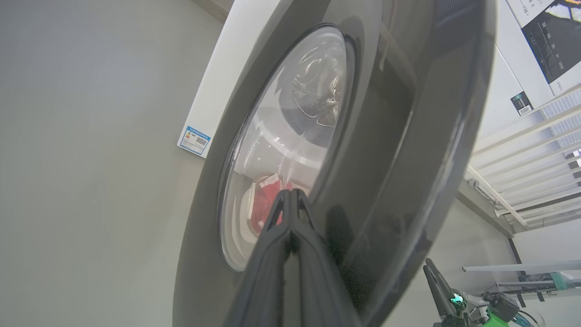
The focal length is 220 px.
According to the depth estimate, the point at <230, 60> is 45.8 cm from the camera.
